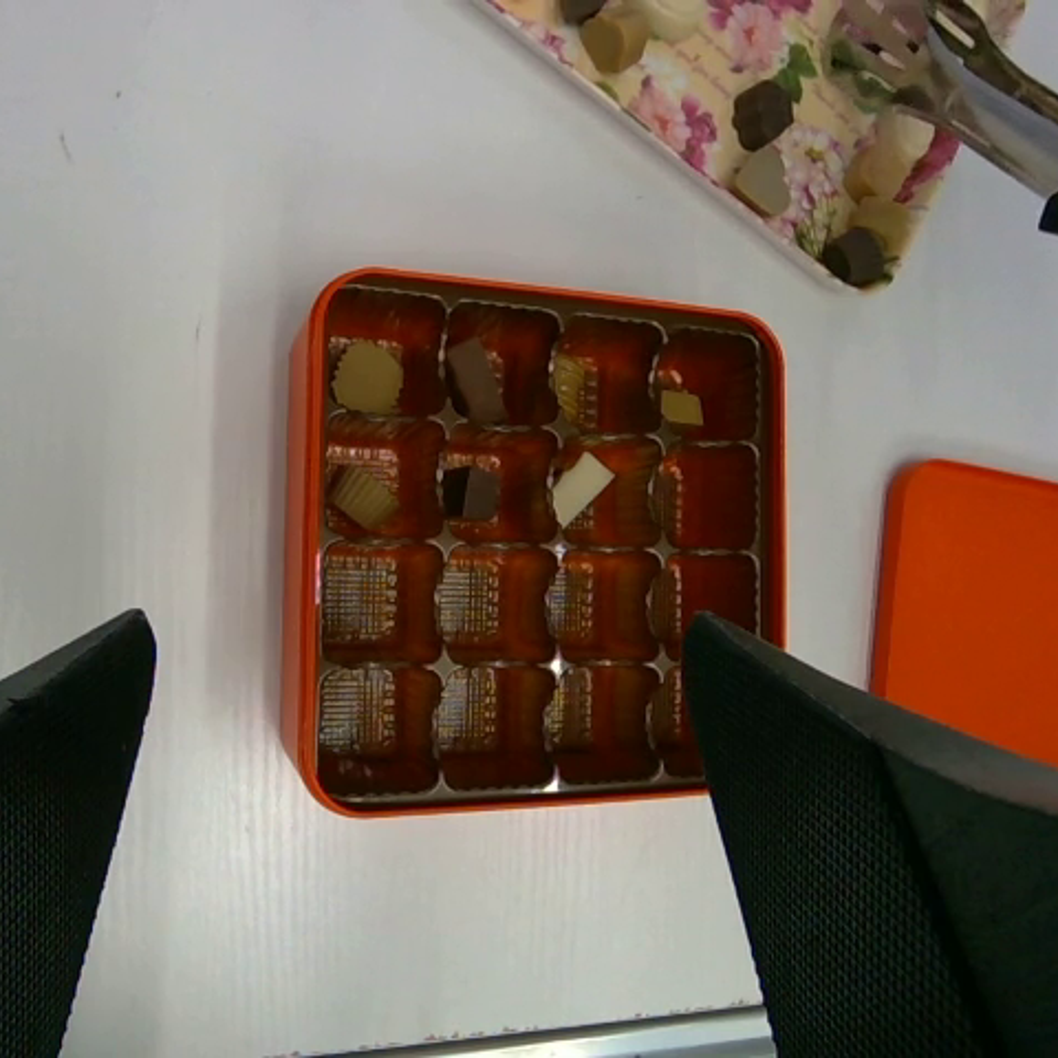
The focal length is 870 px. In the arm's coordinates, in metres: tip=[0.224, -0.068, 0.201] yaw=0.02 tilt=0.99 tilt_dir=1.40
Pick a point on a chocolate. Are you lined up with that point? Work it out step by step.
Chocolate: at (765, 111)
Where the gripper would land if it went straight down: (302, 623)
Gap right in the image ≈ 0.204 m
Gap up in the image ≈ 0.223 m
Image right, in the arm's axes = (cos(yaw), sin(yaw)) = (cos(0.02), sin(0.02)) = (1.000, 0.020)
Image up, in the arm's axes = (-sin(yaw), cos(yaw)) = (-0.020, 1.000)
Move = gap right × image right + gap up × image up = 0.204 × (1.000, 0.020) + 0.223 × (-0.020, 1.000) = (0.200, 0.227) m
New position = tip + move = (0.224, -0.068) + (0.200, 0.227) = (0.424, 0.159) m
Distance to move = √(0.200² + 0.227²) = 0.303 m
Lined up (within 0.02 m)? 0.303 ≥ 0.02, so no
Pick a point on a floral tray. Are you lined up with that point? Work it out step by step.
Floral tray: at (677, 93)
Where the gripper would land if it went straight down: (302, 623)
Gap right in the image ≈ 0.170 m
Gap up in the image ≈ 0.234 m
Image right, in the arm's axes = (cos(yaw), sin(yaw)) = (cos(0.02), sin(0.02)) = (1.000, 0.020)
Image up, in the arm's axes = (-sin(yaw), cos(yaw)) = (-0.020, 1.000)
Move = gap right × image right + gap up × image up = 0.170 × (1.000, 0.020) + 0.234 × (-0.020, 1.000) = (0.165, 0.237) m
New position = tip + move = (0.224, -0.068) + (0.165, 0.237) = (0.389, 0.169) m
Distance to move = √(0.165² + 0.237²) = 0.289 m
Lined up (within 0.02 m)? 0.289 ≥ 0.02, so no
